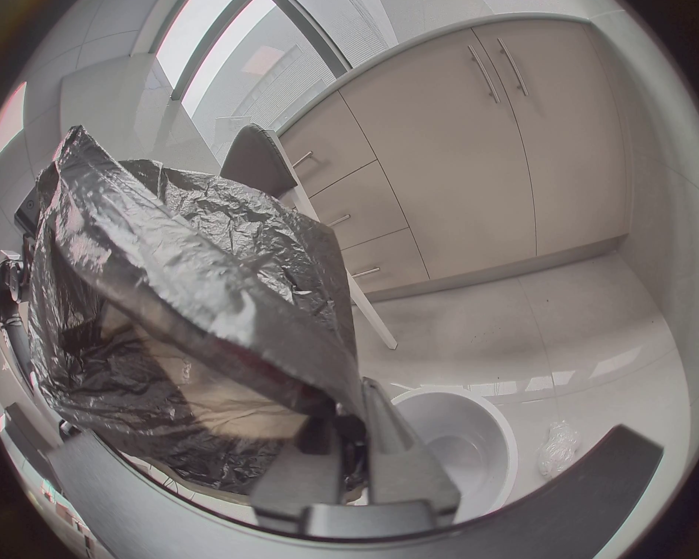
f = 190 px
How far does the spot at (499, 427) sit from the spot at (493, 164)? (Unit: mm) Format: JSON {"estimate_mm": 554}
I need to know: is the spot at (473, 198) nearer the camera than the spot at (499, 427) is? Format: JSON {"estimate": false}
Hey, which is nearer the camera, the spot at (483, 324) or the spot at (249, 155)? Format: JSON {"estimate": "spot at (249, 155)"}
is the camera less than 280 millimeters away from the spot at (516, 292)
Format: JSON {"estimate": false}
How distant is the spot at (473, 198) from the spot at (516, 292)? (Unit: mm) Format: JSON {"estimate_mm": 373}
